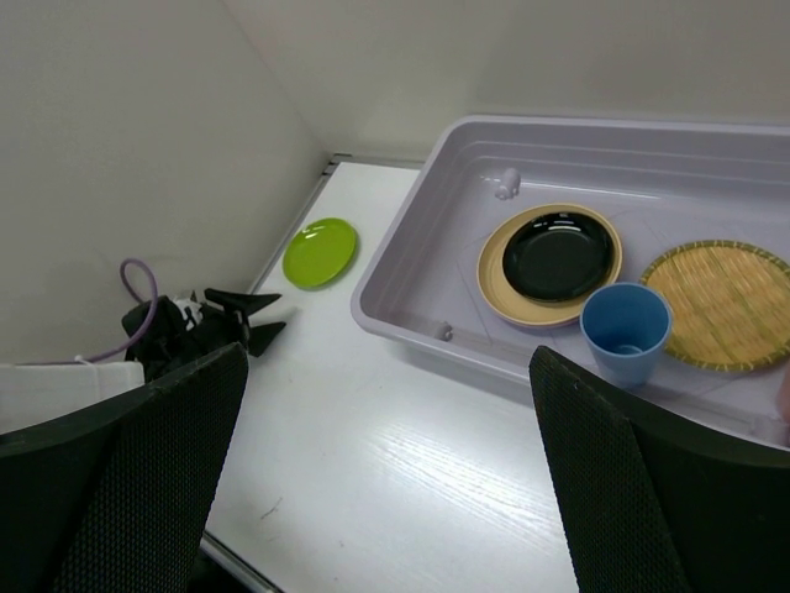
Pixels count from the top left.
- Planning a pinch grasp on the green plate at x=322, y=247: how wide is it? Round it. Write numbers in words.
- Fifteen centimetres
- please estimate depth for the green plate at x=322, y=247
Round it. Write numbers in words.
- Ninety centimetres
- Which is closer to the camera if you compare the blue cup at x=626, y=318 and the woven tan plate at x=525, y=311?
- The blue cup
